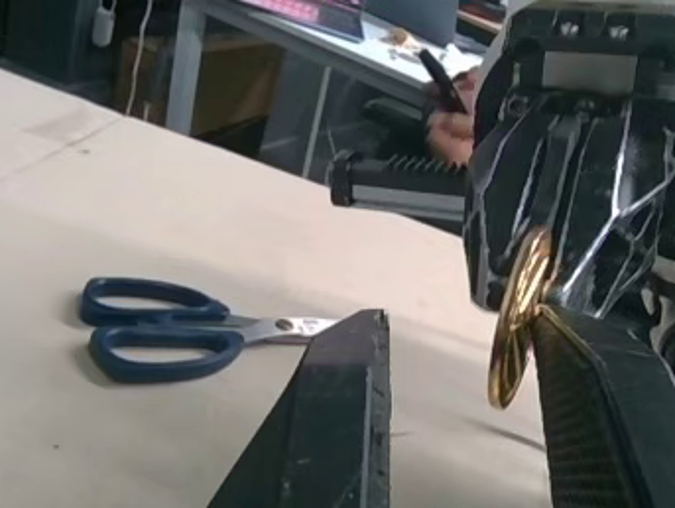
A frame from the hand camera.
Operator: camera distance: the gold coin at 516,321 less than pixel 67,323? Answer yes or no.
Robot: Yes.
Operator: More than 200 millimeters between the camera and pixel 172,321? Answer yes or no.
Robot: Yes.
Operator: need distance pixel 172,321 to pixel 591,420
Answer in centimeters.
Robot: 35.0 centimeters or so.
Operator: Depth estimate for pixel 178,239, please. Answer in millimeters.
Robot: Around 487 millimeters.
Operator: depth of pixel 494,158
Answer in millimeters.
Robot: Pixel 494,158 sits about 157 millimeters away.
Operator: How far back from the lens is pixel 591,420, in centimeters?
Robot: The depth is 7.1 centimeters.
